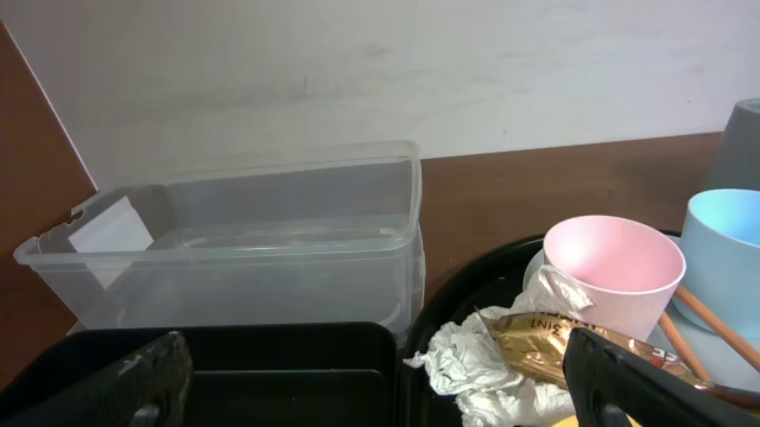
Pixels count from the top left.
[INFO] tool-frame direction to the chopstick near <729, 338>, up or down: Down.
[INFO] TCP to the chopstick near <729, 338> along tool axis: 11 cm.
